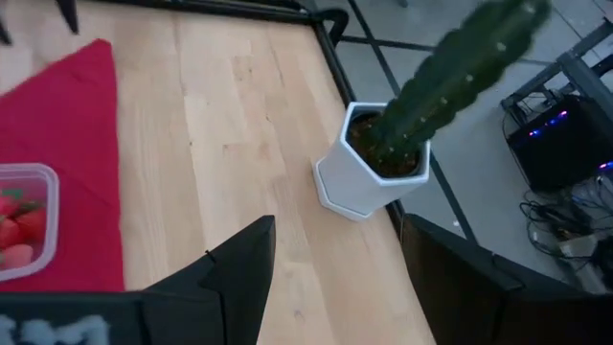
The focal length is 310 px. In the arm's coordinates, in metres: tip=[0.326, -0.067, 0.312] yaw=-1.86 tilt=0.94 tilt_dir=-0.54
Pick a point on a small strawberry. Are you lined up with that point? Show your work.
Small strawberry: pixel (31, 221)
Going straight down, the gripper lands at: (229, 320)
Offset right in the image: about -0.224 m
Offset up in the image: about 0.083 m
Image right, in the arm's axes = (cos(yaw), sin(yaw)) = (cos(-1.86), sin(-1.86)) = (-0.285, -0.958)
Image up, in the arm's axes = (-sin(yaw), cos(yaw)) = (0.958, -0.285)
Move = offset right * image right + offset up * image up = -0.224 * (-0.285, -0.958) + 0.083 * (0.958, -0.285) = (0.143, 0.191) m
Goal = tip + move = (0.326, -0.067) + (0.143, 0.191) = (0.469, 0.124) m
Length of the move = sqrt(0.143^2 + 0.191^2) = 0.239 m
Lined up (within 0.02 m)? 0.239 >= 0.02, so no
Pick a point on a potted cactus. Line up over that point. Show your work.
Potted cactus: pixel (371, 169)
Going straight down, the gripper lands at: (229, 320)
Offset right in the image: about 0.135 m
Offset up in the image: about 0.162 m
Image right, in the arm's axes = (cos(yaw), sin(yaw)) = (cos(-1.86), sin(-1.86)) = (-0.285, -0.958)
Image up, in the arm's axes = (-sin(yaw), cos(yaw)) = (0.958, -0.285)
Move = offset right * image right + offset up * image up = 0.135 * (-0.285, -0.958) + 0.162 * (0.958, -0.285) = (0.117, -0.175) m
Goal = tip + move = (0.326, -0.067) + (0.117, -0.175) = (0.443, -0.242) m
Length of the move = sqrt(0.117^2 + (-0.175)^2) = 0.211 m
Already lined up (within 0.02 m)? 0.211 >= 0.02, so no
